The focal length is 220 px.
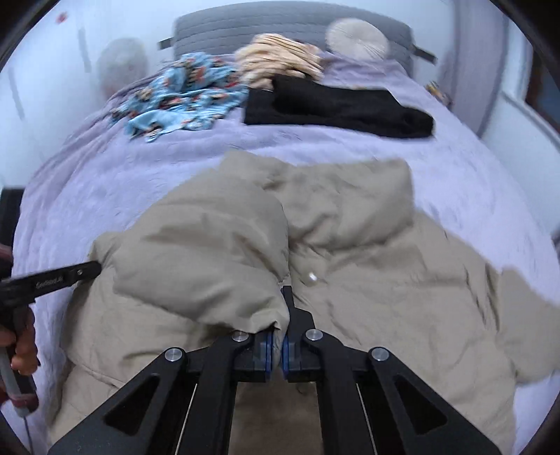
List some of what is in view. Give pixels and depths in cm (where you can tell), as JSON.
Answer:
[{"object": "black garment", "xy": [335, 105], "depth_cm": 43.3}, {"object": "grey headboard", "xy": [244, 28]}, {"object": "round cream cushion", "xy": [357, 36]}, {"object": "blue monkey-print cloth", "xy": [182, 94], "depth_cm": 47.7}, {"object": "lavender bed cover", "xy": [123, 182], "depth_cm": 31.8}, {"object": "beige puffer jacket", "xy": [367, 266], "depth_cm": 20.7}]

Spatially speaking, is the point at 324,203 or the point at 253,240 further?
the point at 324,203

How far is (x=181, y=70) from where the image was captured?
0.440 m

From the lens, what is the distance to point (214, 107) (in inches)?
17.96

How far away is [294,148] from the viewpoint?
35.4 centimetres

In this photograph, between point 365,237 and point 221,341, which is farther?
point 365,237

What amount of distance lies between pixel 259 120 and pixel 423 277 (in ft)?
1.304

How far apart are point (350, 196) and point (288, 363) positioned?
192 millimetres

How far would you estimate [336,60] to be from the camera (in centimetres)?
72.8

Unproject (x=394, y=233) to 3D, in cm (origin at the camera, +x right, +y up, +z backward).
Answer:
(13.2, 0.6, -21.0)

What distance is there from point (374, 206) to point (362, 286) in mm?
84

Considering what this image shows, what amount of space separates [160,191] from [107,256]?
143 mm

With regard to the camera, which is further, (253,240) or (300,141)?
(300,141)

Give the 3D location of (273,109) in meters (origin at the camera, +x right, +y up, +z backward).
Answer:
(-0.001, 0.289, -0.417)

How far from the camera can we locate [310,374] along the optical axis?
0.216ft

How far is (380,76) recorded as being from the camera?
2.351 feet

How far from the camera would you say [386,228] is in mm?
210

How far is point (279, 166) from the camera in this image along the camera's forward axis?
0.237m
